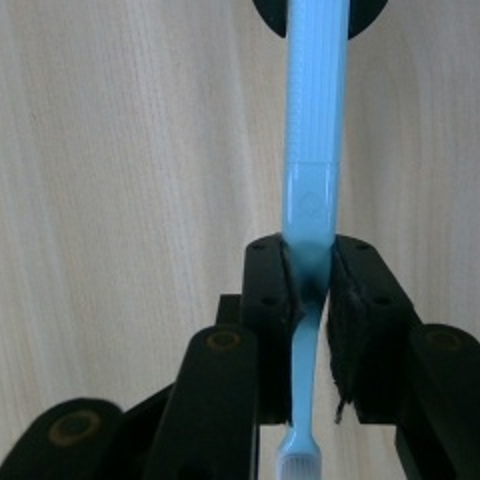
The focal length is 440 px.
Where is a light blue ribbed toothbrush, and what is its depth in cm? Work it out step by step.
Position in the image: (311, 151)
Edge pixels: (282, 239), (334, 240)
Size in the image = √((334 − 282)² + (240 − 239)²) = 52 px
Physical size ≈ 1.0 cm
Depth = focal length × physical size ÷ size in the image = 440 × 1.0 ÷ 52 = 8.5 cm
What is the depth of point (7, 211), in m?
0.168
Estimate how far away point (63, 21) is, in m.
0.154
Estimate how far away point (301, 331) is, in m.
0.090
